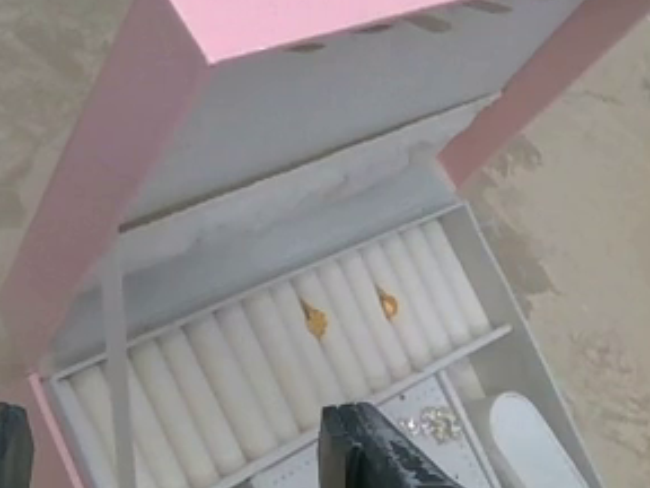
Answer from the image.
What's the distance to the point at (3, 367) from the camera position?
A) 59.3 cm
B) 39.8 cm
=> B
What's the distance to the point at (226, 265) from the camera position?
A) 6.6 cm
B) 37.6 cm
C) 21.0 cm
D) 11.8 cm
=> B
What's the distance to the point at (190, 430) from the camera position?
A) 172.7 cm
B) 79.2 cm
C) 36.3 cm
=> C
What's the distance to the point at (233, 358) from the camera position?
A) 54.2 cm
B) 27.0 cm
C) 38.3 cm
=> C
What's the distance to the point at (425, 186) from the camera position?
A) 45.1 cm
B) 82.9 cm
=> A
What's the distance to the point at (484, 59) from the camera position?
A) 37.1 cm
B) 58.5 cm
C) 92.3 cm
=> A
